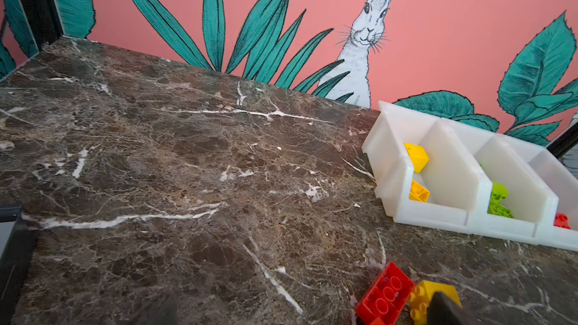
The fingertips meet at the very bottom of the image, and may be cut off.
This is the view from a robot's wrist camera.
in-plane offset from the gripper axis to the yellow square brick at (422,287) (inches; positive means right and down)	+5.0, +5.5
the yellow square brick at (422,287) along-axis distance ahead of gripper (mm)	118
